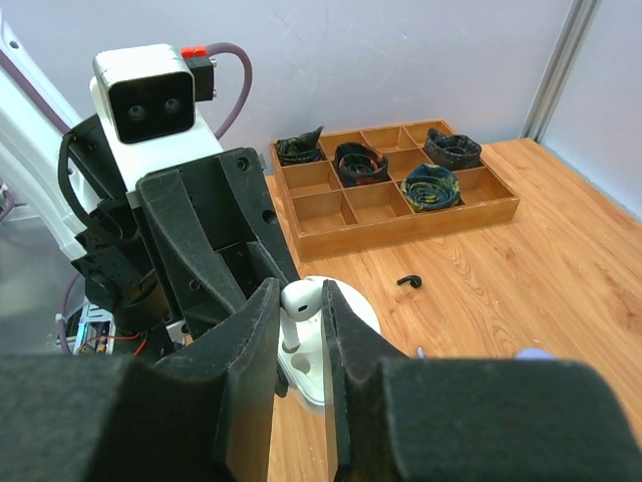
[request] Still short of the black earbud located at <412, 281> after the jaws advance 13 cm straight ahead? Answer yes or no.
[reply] yes
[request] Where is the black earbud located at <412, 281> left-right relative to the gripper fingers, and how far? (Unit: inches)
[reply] About 5.3 in right.
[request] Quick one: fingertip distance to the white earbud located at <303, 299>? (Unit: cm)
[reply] Something like 0.8 cm.
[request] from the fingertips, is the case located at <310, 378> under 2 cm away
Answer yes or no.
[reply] no
